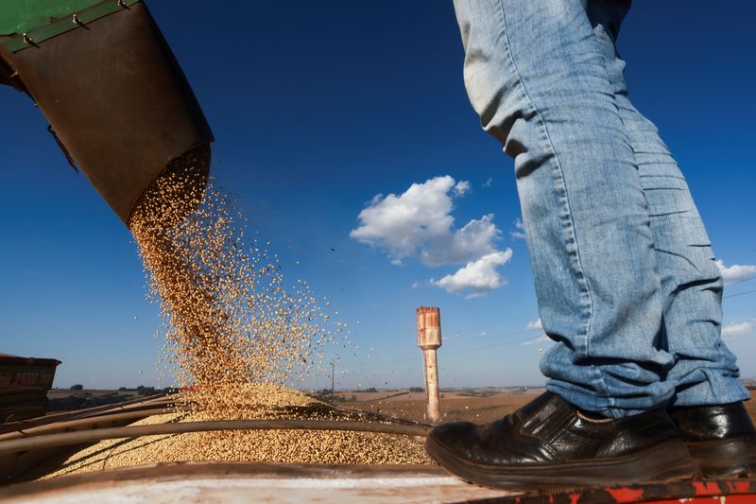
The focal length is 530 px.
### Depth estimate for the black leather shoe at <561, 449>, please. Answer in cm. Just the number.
58.9

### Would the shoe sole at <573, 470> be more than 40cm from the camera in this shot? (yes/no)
Yes.

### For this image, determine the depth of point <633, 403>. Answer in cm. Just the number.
57.1

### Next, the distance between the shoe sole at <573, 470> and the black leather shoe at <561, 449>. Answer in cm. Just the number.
2.3

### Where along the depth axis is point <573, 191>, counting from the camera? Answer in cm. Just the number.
59.5

